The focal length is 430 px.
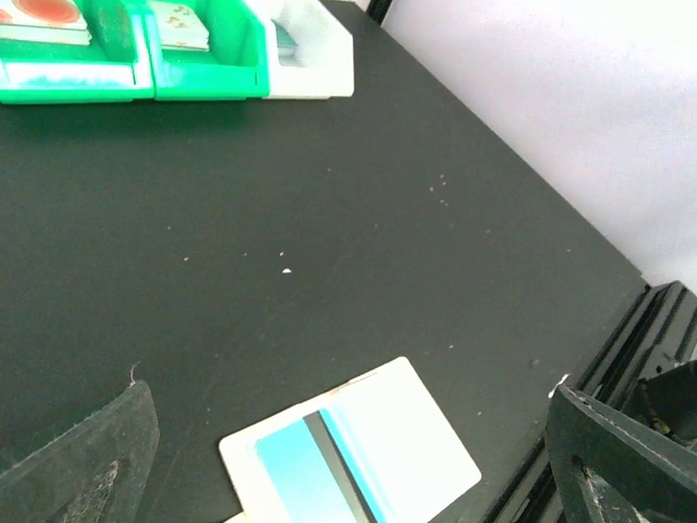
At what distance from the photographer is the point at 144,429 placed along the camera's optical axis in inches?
3.55

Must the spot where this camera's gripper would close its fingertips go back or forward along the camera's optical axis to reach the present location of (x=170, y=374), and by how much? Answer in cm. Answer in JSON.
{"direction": "forward", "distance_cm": 17.5}

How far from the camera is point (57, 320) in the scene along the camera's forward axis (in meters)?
0.262

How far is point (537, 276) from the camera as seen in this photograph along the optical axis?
0.500m

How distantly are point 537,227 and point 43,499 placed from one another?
594 millimetres

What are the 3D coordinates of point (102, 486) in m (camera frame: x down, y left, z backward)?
(0.043, 0.047, -0.081)

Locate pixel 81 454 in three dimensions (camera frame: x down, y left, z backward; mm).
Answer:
(32, 45, -70)

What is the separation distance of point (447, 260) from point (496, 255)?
0.260 ft

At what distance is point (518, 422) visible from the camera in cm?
35.9

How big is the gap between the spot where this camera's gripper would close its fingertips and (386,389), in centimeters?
23.4

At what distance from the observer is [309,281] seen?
1.182ft

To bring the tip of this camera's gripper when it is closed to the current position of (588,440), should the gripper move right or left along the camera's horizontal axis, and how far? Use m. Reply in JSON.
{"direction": "right", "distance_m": 0.044}

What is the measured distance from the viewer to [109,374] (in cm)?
25.6

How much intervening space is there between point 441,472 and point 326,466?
0.285 ft

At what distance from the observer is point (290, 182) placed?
42.6 cm

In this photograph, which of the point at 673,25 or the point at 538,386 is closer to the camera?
the point at 538,386

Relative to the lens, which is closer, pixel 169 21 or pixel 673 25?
pixel 169 21

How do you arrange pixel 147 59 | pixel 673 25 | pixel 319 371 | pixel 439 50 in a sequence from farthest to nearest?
pixel 439 50 > pixel 673 25 > pixel 147 59 > pixel 319 371

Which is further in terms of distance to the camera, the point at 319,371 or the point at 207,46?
the point at 207,46

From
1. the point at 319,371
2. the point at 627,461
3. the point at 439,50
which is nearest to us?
the point at 627,461

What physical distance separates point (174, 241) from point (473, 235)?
32.5 cm

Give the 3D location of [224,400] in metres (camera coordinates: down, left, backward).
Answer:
(0.087, 0.080, -0.274)

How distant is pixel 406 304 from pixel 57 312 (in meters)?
0.266

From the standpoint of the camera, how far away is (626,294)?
56.0cm

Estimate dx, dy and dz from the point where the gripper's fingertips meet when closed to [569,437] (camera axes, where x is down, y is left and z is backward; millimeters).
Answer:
(2, -44, 10)

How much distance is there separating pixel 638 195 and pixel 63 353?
2.465ft

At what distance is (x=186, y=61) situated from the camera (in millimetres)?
474
